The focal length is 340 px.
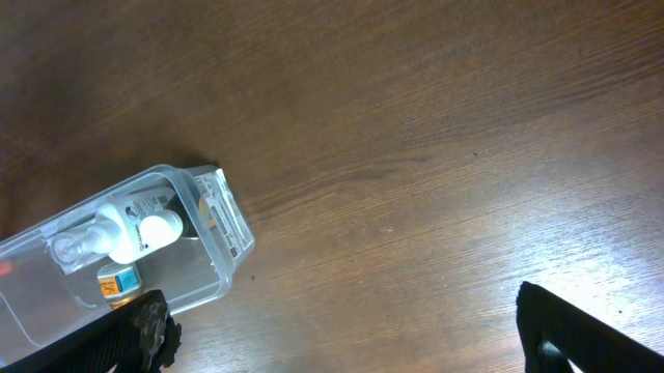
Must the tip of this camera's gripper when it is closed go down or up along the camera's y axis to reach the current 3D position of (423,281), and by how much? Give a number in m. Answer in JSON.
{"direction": "down", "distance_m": 0.073}

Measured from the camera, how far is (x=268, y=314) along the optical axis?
0.421m

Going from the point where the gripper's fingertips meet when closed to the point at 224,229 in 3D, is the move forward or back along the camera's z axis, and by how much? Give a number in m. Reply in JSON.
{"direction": "forward", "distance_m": 0.247}

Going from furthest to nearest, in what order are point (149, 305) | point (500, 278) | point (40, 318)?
point (40, 318) > point (500, 278) > point (149, 305)

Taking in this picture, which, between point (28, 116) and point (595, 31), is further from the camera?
point (28, 116)

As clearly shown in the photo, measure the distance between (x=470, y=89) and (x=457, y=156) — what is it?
68 millimetres

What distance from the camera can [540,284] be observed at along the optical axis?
35.7 cm

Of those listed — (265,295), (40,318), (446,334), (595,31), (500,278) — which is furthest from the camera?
(40,318)

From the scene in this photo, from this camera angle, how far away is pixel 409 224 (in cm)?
36.8

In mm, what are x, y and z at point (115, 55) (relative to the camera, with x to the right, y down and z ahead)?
(-247, -150, 386)

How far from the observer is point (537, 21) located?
0.310 metres

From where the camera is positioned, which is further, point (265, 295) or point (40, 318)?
point (40, 318)

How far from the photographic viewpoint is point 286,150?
0.374m

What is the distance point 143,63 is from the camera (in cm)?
38.2

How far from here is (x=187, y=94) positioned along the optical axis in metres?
0.380

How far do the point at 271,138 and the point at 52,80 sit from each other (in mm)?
286

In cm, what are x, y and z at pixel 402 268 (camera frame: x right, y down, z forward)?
(8.2, 9.4, 37.9)

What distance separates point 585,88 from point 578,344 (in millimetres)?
335

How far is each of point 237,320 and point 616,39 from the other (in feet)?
1.653

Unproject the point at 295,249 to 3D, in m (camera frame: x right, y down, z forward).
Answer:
(-0.040, 0.075, 0.396)

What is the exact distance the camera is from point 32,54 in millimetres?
405

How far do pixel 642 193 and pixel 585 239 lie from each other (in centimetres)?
6.6

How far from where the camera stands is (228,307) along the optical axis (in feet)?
1.406

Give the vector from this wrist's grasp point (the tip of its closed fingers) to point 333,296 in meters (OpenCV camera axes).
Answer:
(0.006, 0.098, 0.306)

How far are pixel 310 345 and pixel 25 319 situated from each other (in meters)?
0.430

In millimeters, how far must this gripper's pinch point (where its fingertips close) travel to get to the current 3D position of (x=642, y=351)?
66

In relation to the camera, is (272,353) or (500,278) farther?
(272,353)
